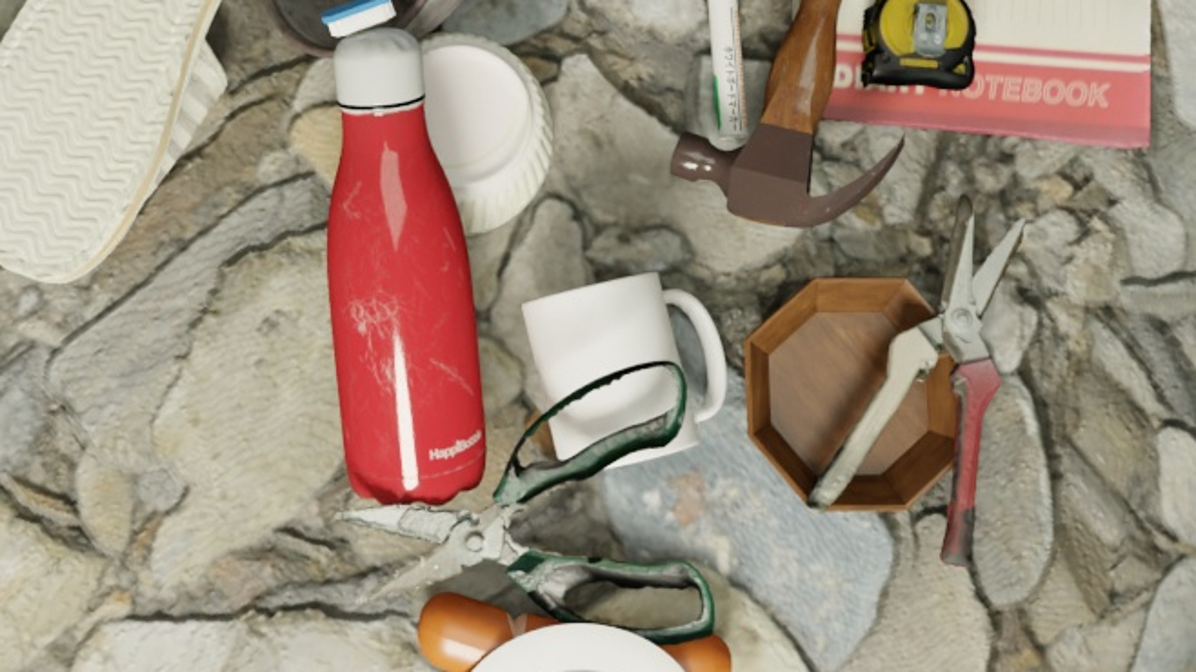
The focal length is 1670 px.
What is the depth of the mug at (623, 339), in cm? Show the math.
Edges: (544, 391), (723, 348)
True span across the view ≈ 9.8 cm
Span in the image = √((723 − 544)² + (391 − 348)²) = 184 px
Depth = focal length × true span ÷ span in the image = 1670 × 9.8 ÷ 184 = 88.9 cm
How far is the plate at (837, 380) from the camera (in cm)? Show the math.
Edges: (850, 277), (850, 511)
True span across the view ≈ 12.7 cm
Span in the image = 511 − 277 = 234 px
Depth = focal length × true span ÷ span in the image = 1670 × 12.7 ÷ 234 = 90.6 cm
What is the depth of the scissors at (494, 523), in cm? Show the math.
Edges: (381, 592), (713, 592)
True span across the view ≈ 16.3 cm
Span in the image = 713 − 381 = 332 px
Depth = focal length × true span ÷ span in the image = 1670 × 16.3 ÷ 332 = 82.0 cm
